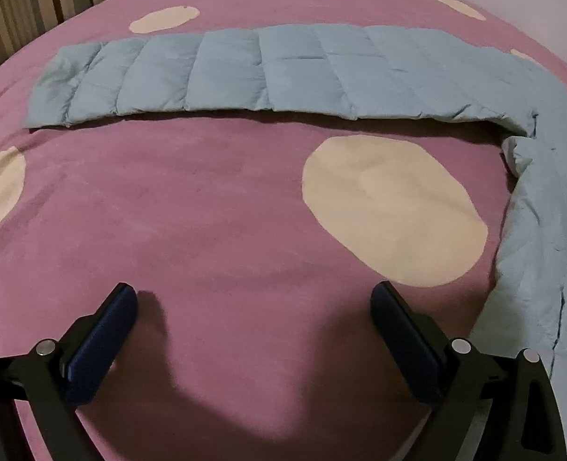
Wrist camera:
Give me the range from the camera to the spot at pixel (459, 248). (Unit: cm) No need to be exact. 13 cm
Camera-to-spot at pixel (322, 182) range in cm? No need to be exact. 15 cm
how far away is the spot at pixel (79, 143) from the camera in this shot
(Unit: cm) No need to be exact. 16 cm
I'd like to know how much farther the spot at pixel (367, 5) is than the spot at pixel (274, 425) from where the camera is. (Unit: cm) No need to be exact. 23 cm
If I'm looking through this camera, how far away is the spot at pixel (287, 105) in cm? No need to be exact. 17 cm
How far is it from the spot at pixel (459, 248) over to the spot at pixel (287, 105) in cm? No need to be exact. 13 cm
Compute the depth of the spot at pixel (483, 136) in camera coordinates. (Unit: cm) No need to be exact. 18 cm
